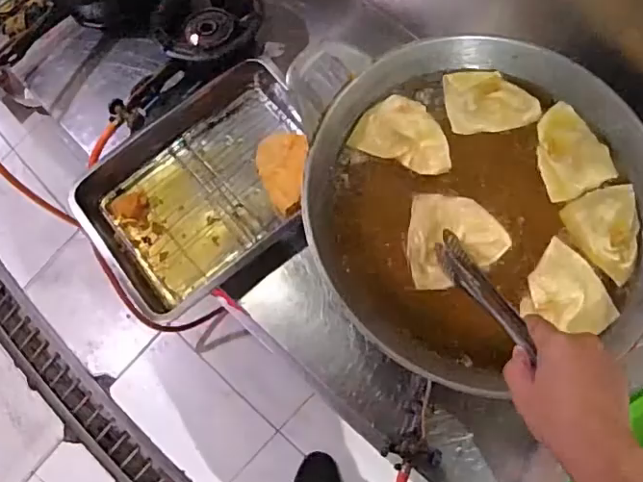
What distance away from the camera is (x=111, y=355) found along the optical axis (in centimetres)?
153.7

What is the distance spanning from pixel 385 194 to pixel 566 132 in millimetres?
269

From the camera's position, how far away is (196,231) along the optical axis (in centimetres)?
91.5

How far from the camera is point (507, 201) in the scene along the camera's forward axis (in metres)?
0.702

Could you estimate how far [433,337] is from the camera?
65.2 centimetres

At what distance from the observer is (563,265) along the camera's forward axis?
0.673 m

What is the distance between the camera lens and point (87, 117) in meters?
0.996

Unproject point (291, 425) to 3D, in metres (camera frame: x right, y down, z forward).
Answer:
(-0.079, 0.460, 1.440)

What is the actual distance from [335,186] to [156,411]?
104.9 centimetres

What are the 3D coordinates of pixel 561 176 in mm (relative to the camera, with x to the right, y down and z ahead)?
(305, -87, 715)

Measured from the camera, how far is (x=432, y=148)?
727 millimetres

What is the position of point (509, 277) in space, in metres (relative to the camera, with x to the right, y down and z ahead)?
(0.219, 0.041, 0.670)

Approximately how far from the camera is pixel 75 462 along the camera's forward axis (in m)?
1.463

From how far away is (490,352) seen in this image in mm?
645
